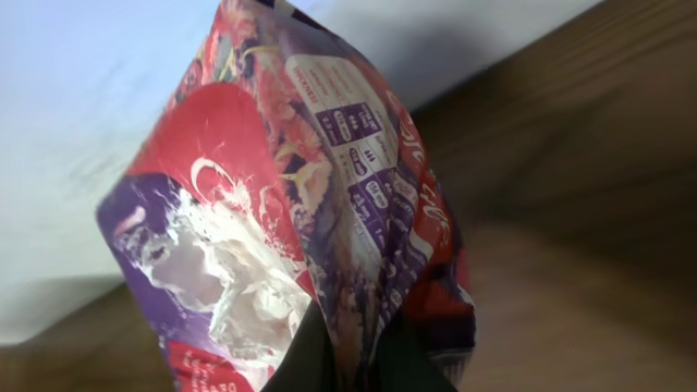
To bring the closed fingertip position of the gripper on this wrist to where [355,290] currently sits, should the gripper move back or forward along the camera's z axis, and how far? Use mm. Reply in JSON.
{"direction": "back", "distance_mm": 28}

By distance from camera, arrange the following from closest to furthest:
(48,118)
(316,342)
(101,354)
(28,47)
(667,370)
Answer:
(316,342)
(667,370)
(28,47)
(48,118)
(101,354)

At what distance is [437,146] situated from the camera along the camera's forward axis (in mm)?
282

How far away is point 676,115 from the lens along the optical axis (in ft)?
0.647

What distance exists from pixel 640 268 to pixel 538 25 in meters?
0.169

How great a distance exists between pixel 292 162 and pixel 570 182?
210mm

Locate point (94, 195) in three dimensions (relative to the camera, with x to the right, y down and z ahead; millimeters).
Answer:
(-230, 1, 321)

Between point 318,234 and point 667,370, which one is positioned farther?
point 667,370

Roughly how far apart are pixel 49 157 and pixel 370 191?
1.013ft

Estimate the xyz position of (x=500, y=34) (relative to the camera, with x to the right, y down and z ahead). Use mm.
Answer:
(108, -112, 245)

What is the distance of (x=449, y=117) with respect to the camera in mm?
284

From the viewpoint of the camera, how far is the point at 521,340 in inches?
8.08

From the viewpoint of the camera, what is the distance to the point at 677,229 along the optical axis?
18.1cm

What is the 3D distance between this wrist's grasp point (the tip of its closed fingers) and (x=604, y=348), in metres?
0.168

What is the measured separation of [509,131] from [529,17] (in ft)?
0.250

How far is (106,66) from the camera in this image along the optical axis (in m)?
0.217

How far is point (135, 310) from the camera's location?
47.2 centimetres

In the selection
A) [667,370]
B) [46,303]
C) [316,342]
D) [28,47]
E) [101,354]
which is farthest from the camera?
[46,303]

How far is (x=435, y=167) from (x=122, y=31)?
224mm

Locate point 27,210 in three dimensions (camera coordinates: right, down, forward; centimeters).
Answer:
(-29.3, 1.5, 32.2)

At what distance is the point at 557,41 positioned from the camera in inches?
9.90

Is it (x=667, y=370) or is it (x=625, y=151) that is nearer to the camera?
(x=667, y=370)

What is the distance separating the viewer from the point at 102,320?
20.38 inches

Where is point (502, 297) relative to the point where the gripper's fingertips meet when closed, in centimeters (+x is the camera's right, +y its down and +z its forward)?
(9.8, 2.9, 12.4)

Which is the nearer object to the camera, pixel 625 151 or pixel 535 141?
pixel 625 151

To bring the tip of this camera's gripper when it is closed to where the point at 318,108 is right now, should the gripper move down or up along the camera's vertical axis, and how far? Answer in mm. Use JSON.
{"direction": "up", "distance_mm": 53}
